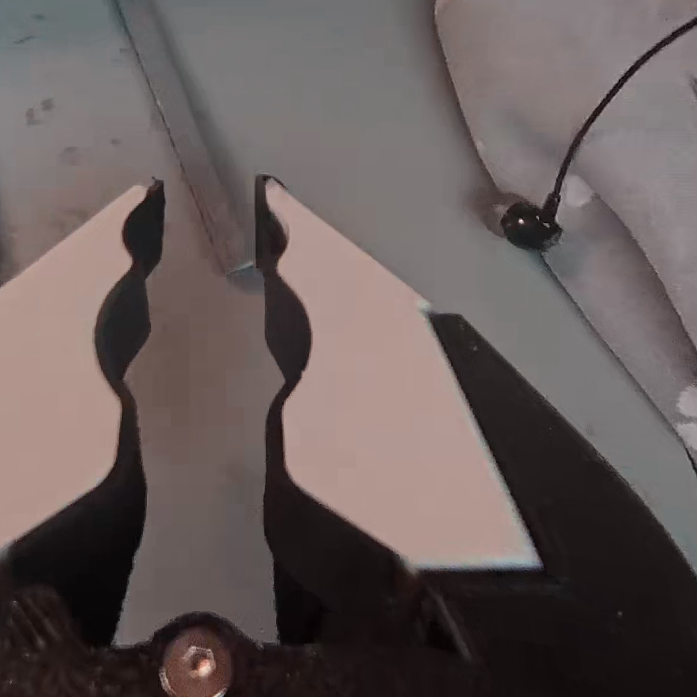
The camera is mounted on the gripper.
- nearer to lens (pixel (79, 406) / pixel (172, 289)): pixel (79, 406)
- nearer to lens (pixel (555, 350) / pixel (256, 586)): pixel (256, 586)
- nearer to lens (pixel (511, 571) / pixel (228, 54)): pixel (511, 571)
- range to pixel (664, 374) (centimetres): 18.7
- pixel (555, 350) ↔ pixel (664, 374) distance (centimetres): 2.5
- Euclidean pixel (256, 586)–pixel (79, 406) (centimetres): 10.3
